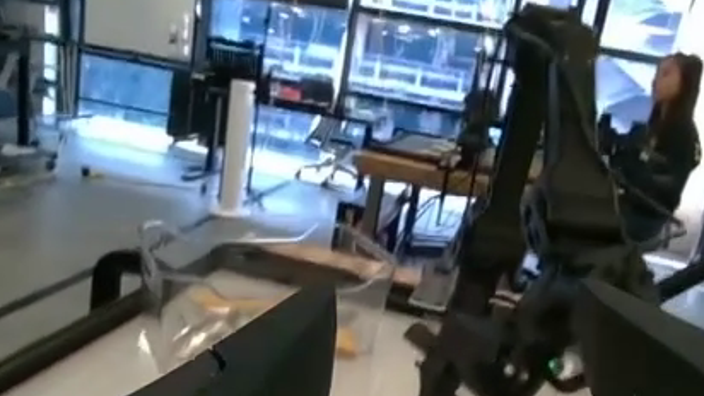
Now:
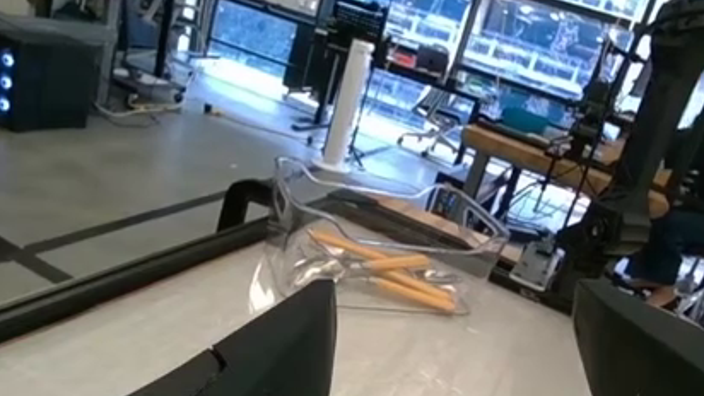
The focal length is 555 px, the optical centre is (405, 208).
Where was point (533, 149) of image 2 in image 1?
[426, 165]
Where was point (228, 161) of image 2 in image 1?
[115, 224]
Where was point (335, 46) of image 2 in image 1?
[215, 89]
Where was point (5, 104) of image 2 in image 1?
out of view
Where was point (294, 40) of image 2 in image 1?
[172, 87]
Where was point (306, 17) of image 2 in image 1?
[181, 63]
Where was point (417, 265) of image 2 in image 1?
hidden
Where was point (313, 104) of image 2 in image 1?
[202, 151]
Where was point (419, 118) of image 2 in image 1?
[314, 149]
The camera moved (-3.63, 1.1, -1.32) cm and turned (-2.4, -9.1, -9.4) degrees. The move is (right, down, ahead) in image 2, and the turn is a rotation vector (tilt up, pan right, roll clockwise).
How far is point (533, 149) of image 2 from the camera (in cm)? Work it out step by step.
Match in image 1: (426, 165)
Lens distortion: small
With the camera's turn undone = (426, 165) rotated by (2.4, 9.1, 9.4) degrees = (524, 152)
Shift in x = 524 - 533 = -9 px, too small to triangulate
Depth ≈ 195.7 cm
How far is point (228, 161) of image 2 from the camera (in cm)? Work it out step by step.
Match in image 1: (115, 224)
Lens distortion: small
With the camera's turn undone = (115, 224) rotated by (2.4, 9.1, 9.4) degrees = (222, 163)
Shift in x = 222 - 228 = -6 px, too small to triangulate
Depth ≈ 331.3 cm
